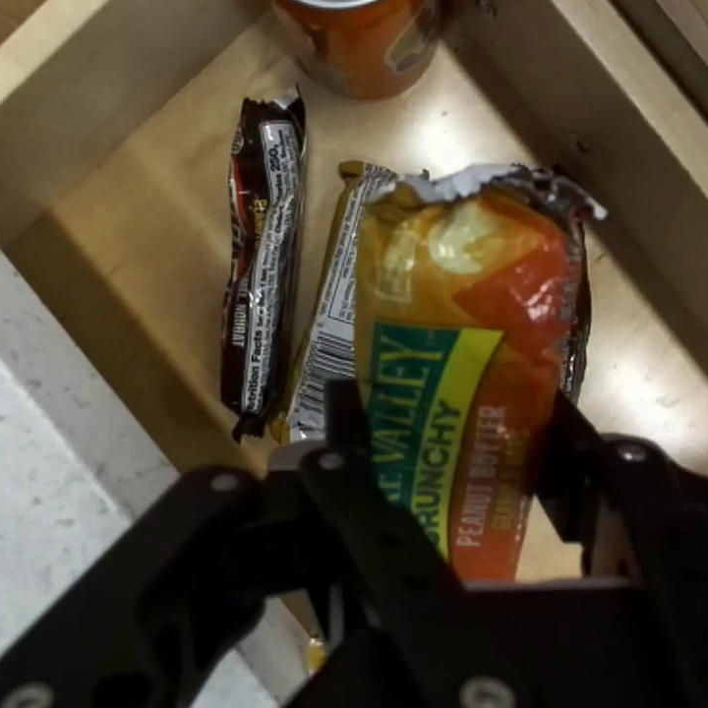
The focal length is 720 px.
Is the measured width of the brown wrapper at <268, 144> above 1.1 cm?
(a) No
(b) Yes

b

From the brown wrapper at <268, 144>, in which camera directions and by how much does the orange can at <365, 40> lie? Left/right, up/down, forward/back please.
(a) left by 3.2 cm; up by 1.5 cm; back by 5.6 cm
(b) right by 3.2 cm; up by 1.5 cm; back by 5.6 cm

b

